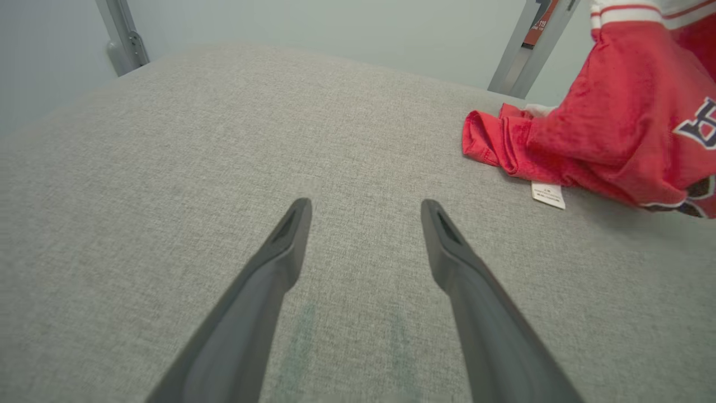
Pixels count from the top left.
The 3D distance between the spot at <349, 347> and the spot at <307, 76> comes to 12 in.
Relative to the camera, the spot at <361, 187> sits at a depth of 8 in.
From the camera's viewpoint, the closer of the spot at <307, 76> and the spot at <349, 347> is the spot at <349, 347>.
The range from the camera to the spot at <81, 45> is 22 in.
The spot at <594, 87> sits 8 in from the camera.
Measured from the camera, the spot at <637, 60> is 7 in away.
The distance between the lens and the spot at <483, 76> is 26 in.
